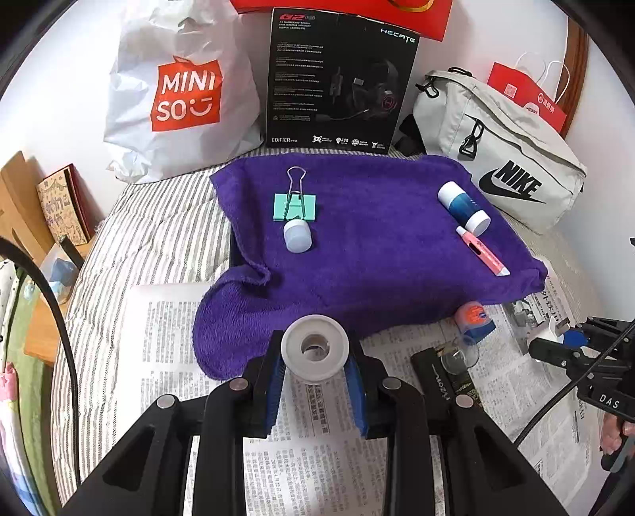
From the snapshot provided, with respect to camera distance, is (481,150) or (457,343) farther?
(481,150)

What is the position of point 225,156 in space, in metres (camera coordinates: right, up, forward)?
(-0.124, 0.168, 0.298)

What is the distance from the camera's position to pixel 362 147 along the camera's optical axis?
1.189ft

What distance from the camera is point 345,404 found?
0.487ft

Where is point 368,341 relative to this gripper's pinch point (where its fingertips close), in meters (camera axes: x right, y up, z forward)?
(0.042, -0.015, 0.048)

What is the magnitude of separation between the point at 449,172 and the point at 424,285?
216 mm

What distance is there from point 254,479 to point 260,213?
0.230 metres

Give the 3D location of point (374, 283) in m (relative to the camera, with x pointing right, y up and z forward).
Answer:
(0.052, -0.006, 0.204)

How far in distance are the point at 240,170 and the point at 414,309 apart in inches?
8.56

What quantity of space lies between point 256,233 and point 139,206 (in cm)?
18.6

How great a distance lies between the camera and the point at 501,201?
31.1 cm

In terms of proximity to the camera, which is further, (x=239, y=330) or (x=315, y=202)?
(x=315, y=202)

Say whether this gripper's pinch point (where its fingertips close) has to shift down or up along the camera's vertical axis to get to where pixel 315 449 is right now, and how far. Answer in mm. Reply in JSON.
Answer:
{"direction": "down", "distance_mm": 76}

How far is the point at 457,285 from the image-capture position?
213 millimetres

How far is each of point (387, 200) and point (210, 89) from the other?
0.807 ft

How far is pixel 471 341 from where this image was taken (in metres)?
0.169

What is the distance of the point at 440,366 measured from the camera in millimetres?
158

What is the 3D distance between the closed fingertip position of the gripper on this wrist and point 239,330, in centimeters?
4.4

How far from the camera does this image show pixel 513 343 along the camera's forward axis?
182 millimetres

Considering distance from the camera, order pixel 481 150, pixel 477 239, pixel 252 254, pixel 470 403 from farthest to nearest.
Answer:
1. pixel 481 150
2. pixel 477 239
3. pixel 252 254
4. pixel 470 403

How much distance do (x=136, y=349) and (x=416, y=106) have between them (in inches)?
20.73

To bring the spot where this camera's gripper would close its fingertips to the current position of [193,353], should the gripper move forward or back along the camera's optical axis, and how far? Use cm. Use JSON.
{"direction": "forward", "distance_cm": 2.5}

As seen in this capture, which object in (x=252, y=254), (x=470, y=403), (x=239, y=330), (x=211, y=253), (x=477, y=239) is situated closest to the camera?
(x=470, y=403)

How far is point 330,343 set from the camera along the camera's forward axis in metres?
0.099

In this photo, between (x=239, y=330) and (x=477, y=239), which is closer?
(x=239, y=330)

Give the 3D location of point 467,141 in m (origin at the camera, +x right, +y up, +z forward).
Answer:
(0.229, 0.201, 0.270)

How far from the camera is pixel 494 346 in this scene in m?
0.180
